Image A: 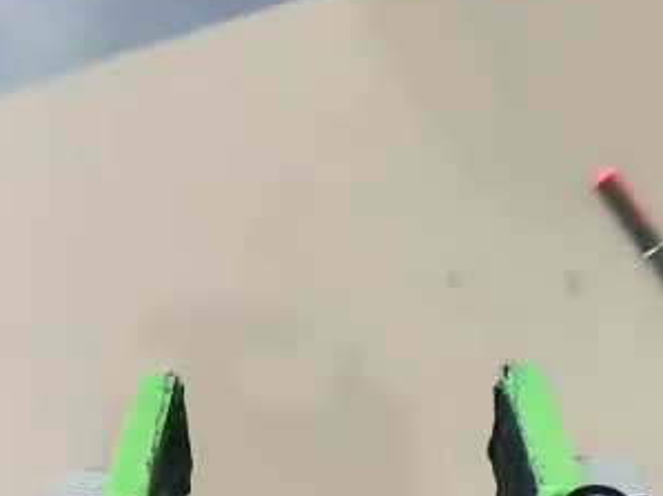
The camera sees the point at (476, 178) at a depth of 0.40 m.
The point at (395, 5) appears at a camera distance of 0.41 m.
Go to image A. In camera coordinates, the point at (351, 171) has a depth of 0.41 m.
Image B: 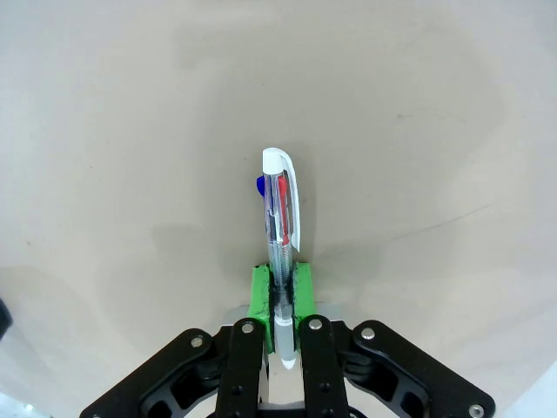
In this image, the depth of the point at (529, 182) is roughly 0.12 m.
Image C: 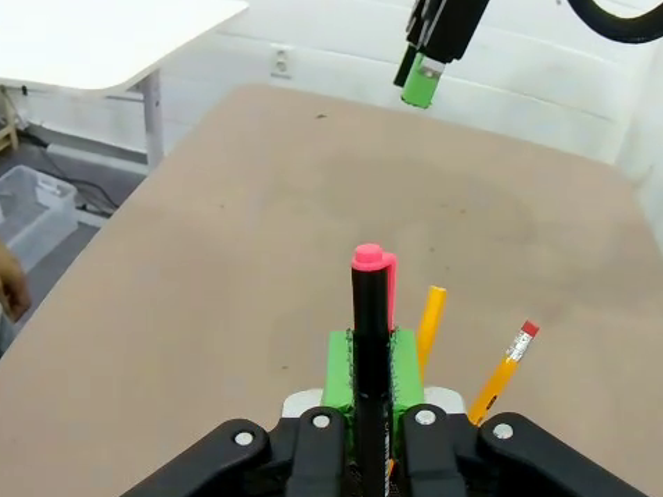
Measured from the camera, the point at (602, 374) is 0.37 m away.
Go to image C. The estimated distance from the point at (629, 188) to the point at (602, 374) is 0.37 m.
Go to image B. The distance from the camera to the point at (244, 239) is 0.14 m.
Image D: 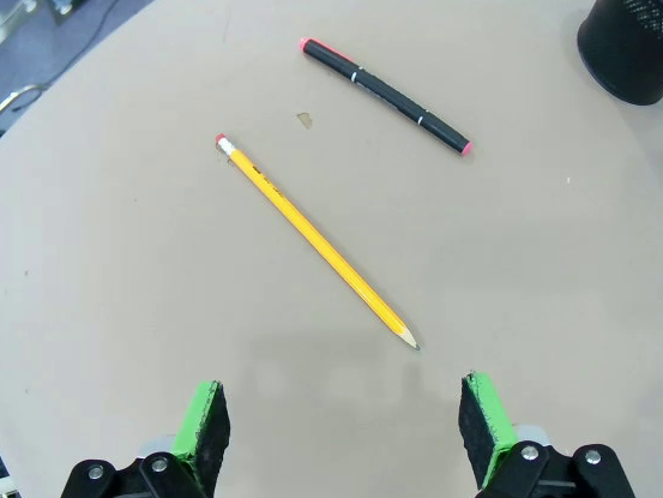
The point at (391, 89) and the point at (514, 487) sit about 0.23 m from each other.
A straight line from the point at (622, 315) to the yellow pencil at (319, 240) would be 0.19 m long.
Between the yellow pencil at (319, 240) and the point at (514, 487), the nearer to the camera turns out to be the point at (514, 487).
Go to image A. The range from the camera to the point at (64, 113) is 0.43 m.
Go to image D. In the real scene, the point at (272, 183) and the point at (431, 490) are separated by 0.21 m, point to point.
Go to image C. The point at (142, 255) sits 0.42 m from the camera.
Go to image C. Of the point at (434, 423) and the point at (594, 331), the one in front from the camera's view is the point at (434, 423).
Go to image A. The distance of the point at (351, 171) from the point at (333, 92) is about 0.04 m.
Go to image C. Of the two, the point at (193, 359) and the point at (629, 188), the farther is the point at (629, 188).
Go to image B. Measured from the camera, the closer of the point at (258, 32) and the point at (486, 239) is the point at (258, 32).
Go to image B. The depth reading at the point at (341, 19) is 0.09 m.
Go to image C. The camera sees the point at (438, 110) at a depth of 1.58 m.
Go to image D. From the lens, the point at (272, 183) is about 0.26 m away.
